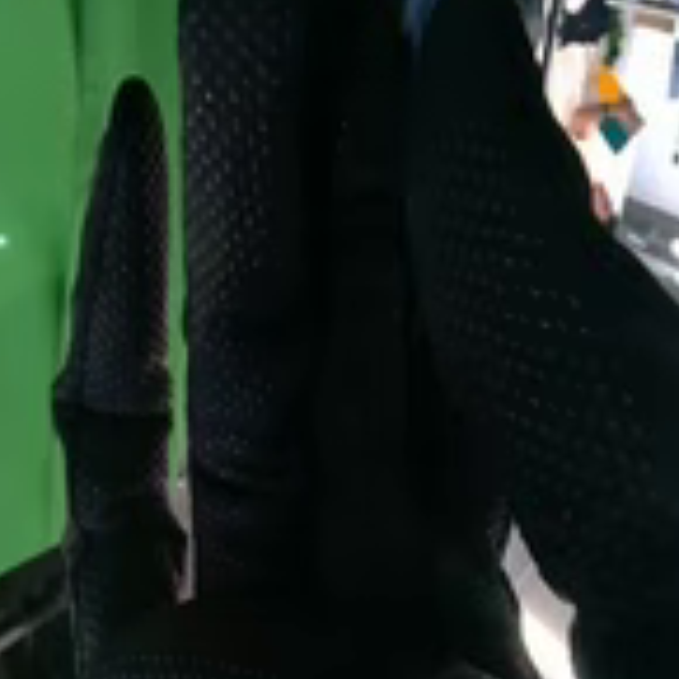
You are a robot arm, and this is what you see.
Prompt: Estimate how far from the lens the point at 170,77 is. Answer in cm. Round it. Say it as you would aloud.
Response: One hundred forty-three centimetres

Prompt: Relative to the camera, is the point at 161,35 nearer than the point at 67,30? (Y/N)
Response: N

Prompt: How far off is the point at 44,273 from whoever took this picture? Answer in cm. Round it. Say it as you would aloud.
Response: One hundred twenty-four centimetres

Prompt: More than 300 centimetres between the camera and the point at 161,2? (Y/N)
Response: N

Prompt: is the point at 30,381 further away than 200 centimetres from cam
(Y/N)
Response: N

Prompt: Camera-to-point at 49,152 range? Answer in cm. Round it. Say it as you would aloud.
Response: One hundred nineteen centimetres

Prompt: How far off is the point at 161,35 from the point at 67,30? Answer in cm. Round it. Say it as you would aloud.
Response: Twenty-six centimetres

